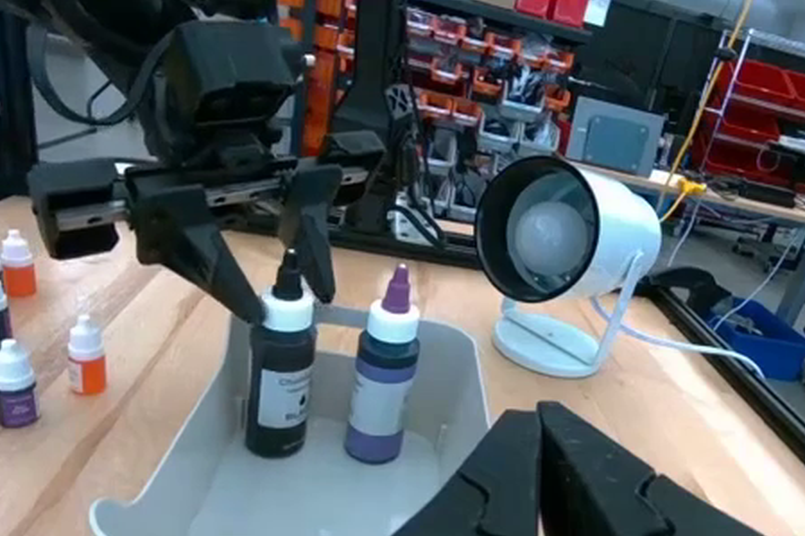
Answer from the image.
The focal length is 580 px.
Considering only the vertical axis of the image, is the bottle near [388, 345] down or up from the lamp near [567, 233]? down
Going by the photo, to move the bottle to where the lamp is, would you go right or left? right
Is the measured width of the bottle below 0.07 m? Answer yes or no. yes
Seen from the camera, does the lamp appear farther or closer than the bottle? farther
